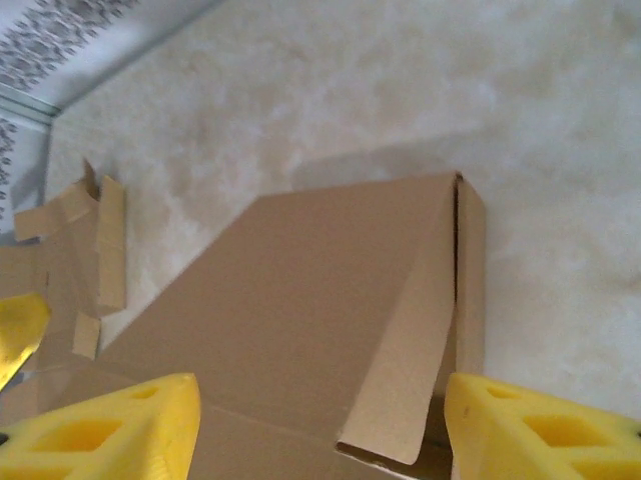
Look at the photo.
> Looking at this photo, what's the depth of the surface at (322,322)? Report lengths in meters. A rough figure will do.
0.16 m.
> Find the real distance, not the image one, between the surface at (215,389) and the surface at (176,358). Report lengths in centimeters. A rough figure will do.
3 cm.
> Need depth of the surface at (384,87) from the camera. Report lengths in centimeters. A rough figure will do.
30 cm.
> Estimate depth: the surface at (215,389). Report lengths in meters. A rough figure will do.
0.15 m.
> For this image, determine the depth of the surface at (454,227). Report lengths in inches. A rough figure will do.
8 in.
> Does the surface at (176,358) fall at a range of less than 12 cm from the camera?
No.
